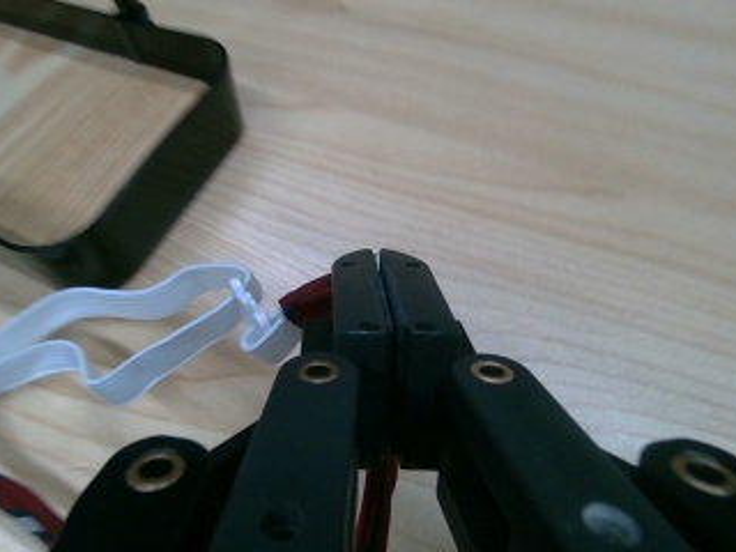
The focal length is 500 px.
- true distance point (194, 399) to point (454, 290): 0.083 m
- measured depth of point (514, 136): 0.187 m
- straight-line distance point (458, 54) to point (189, 355): 0.162 m
- front-most of point (454, 290), point (265, 458): point (265, 458)
- point (265, 458)–point (215, 208) distance: 0.133 m
- distant one of point (215, 208), point (194, 399): point (215, 208)
